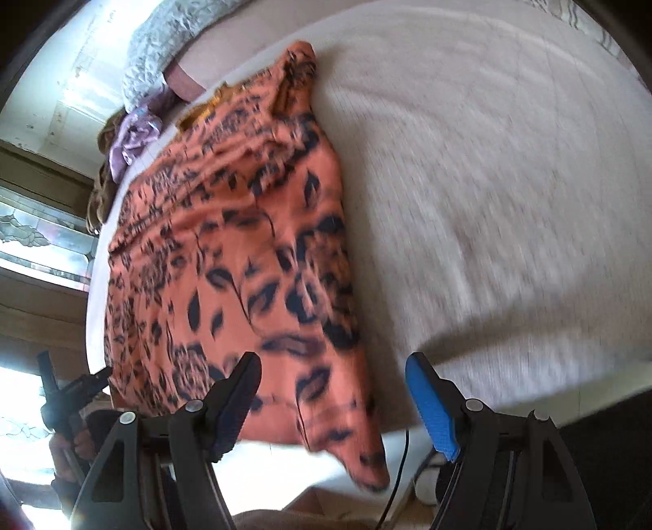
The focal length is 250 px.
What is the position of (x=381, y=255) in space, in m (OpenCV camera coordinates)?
(0.026, -0.016, 0.126)

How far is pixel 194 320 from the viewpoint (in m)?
0.183

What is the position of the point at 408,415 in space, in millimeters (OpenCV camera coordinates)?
(37, 61, 102)

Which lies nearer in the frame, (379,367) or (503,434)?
(503,434)

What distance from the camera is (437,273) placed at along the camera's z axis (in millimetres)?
110

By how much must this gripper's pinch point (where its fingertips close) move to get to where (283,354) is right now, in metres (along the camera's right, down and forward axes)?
(-0.027, 0.001, 0.004)

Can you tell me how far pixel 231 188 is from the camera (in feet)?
0.594

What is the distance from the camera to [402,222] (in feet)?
0.407

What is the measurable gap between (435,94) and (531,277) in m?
0.145

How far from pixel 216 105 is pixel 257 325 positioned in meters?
0.356

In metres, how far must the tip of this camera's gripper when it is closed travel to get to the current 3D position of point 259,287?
0.060

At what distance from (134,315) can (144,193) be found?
0.193 metres

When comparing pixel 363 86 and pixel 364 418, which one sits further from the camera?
pixel 363 86

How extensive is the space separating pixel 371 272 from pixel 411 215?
38mm

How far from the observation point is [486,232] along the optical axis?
3.98 inches

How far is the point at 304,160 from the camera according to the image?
149 mm

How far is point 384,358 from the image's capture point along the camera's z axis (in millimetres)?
114

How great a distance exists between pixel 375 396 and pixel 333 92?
0.246 meters

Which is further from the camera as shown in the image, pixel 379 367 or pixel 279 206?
pixel 279 206

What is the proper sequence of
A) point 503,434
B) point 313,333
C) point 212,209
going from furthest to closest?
point 212,209, point 313,333, point 503,434

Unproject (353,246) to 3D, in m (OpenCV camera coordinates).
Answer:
(0.012, -0.021, 0.134)

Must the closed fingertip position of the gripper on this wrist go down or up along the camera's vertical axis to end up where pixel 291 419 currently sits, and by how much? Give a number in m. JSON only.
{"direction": "down", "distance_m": 0.038}

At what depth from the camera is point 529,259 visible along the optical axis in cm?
8.8

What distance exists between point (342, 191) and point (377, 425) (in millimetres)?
131

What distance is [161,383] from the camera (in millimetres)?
200

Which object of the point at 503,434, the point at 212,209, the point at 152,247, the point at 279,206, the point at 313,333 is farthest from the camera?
the point at 152,247

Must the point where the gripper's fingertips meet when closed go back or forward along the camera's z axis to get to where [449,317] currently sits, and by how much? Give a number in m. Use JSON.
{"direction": "back", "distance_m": 0.026}
